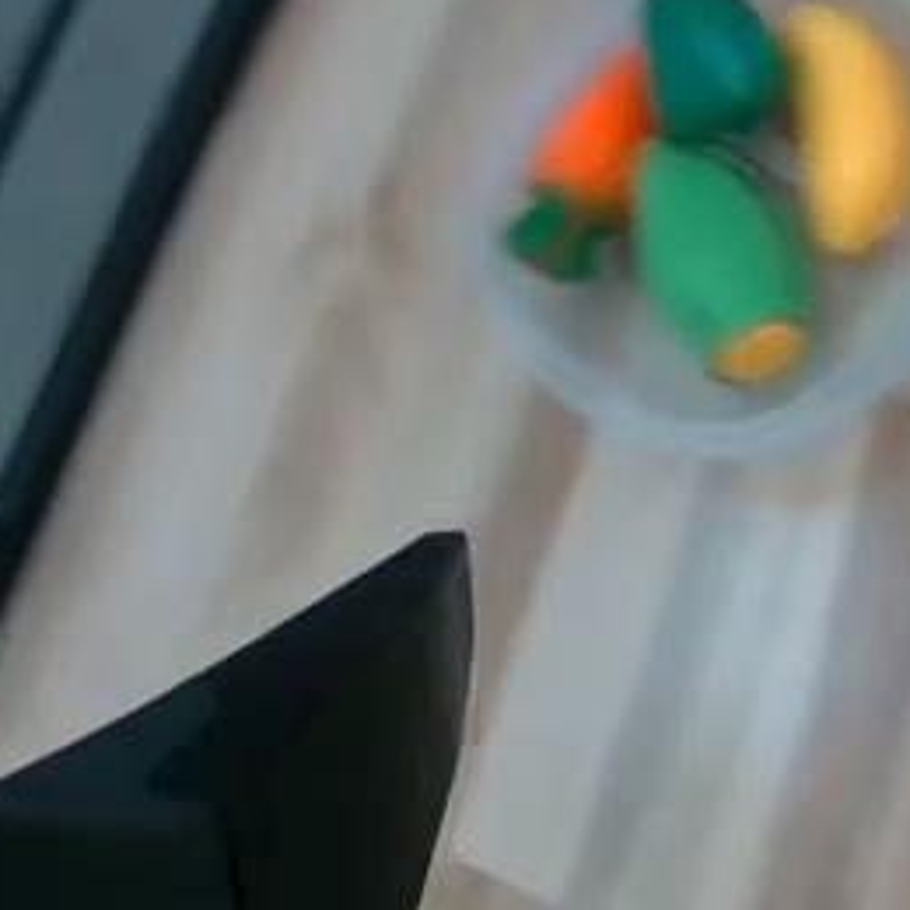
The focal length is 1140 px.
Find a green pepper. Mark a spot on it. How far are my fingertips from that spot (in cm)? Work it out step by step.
Where the fingertips would meet: at (735, 577), depth: about 11.0 cm
Green pepper: at (715, 54), depth: about 36.6 cm
Ahead = object depth - fingertip depth = 36.6 - 11.0 = 25.6 cm
Right of the fingertips: about 1.7 cm
Down from the fingertips: about -12.4 cm
Distance = sqrt(ahead^2 + right^2 + down^2) = sqrt(25.6^2 + 1.7^2 + (-12.4)^2) = 28.5 cm
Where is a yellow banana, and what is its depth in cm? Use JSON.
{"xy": [848, 85], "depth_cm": 36.7}
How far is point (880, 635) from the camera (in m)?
0.35
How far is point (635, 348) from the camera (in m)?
0.40
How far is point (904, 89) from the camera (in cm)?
37.0
